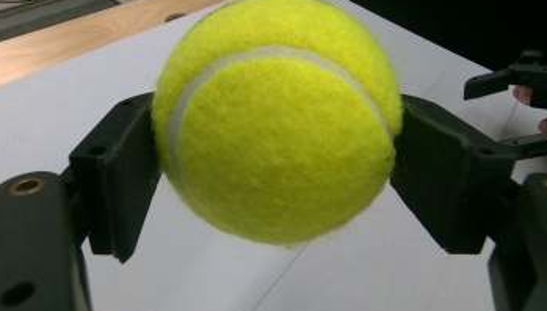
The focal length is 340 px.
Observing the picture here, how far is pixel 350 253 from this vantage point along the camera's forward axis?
0.263 m

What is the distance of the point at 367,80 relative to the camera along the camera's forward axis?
8.1 cm

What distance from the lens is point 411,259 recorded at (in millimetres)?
272

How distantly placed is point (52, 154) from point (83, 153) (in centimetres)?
23.6

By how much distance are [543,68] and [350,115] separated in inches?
14.46

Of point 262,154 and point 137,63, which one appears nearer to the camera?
point 262,154

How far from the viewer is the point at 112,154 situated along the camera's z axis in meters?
0.071

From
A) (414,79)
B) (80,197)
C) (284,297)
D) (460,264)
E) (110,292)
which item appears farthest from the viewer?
(414,79)

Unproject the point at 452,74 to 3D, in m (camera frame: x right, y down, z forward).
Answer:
(0.243, -0.111, 0.477)

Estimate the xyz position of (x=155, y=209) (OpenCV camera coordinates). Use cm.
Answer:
(-8.9, 4.1, 25.0)

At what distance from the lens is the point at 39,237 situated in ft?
0.178

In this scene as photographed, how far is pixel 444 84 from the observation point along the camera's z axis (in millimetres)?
458

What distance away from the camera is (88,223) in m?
0.075

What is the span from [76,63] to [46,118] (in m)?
0.083

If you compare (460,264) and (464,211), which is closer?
(464,211)

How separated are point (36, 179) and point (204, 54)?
45 mm

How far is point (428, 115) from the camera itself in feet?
0.297
